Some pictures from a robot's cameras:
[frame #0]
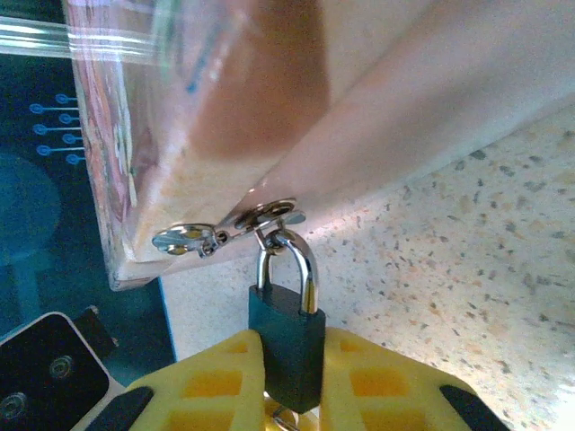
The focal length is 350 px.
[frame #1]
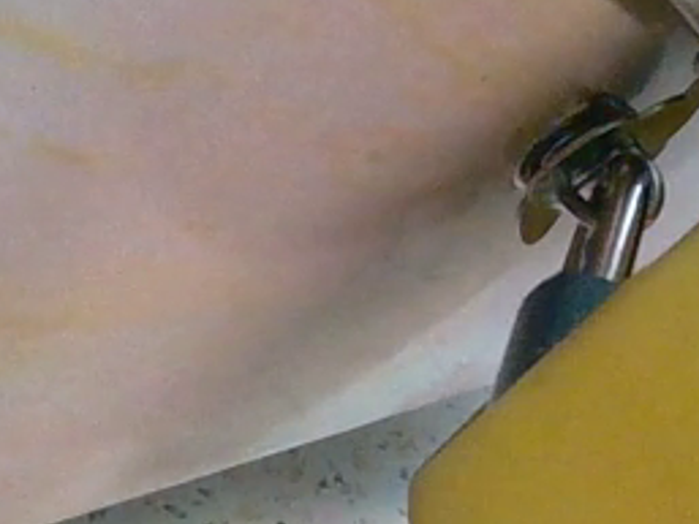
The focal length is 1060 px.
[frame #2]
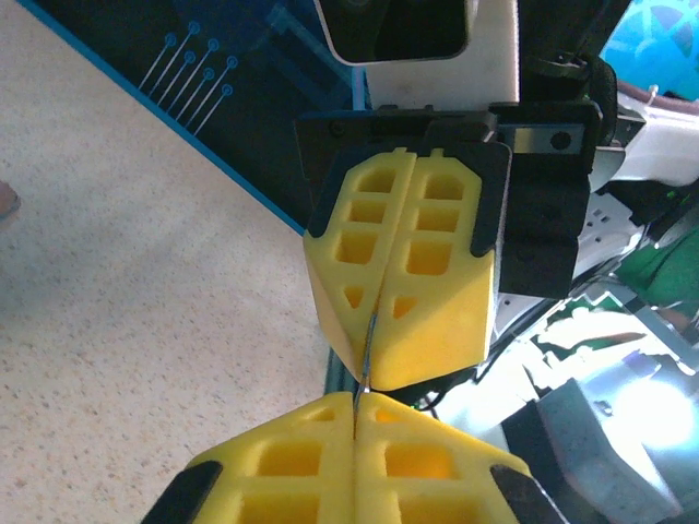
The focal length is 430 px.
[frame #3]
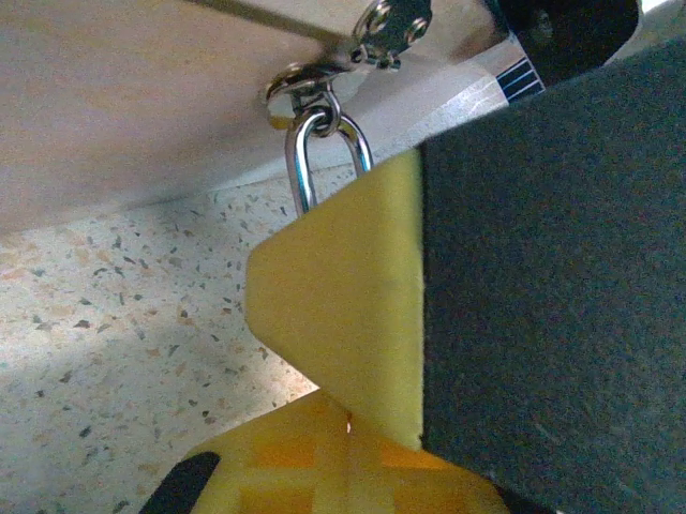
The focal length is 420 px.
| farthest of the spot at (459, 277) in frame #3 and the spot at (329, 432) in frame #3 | the spot at (329, 432) in frame #3 |
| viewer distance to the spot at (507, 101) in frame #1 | 9 centimetres |
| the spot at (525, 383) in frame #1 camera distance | 7 centimetres |
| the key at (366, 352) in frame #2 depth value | 9 centimetres |
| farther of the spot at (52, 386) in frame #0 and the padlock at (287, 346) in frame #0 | the spot at (52, 386) in frame #0 |
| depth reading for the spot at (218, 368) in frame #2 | 37 centimetres |
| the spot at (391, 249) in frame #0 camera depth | 13 centimetres |
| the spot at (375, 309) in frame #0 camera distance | 14 centimetres |
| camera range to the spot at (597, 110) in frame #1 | 10 centimetres |
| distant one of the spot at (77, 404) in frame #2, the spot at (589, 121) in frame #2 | the spot at (77, 404) in frame #2 |
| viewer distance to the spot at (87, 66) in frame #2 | 60 centimetres |
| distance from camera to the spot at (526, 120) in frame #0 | 8 centimetres |
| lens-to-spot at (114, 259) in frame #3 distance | 10 centimetres |
